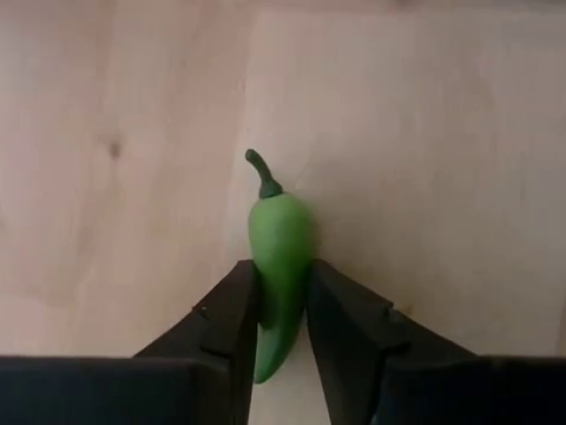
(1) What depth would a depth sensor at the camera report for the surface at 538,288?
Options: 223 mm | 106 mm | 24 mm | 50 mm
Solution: 106 mm
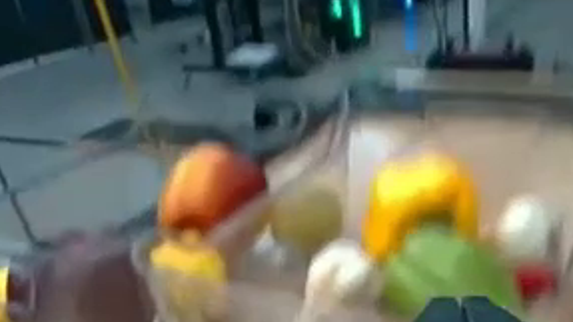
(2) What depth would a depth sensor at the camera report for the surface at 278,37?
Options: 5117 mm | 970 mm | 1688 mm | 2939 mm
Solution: 5117 mm
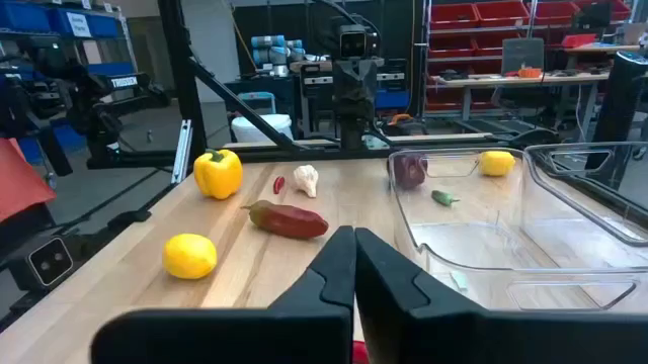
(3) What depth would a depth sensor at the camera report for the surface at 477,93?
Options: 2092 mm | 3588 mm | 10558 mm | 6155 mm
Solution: 3588 mm
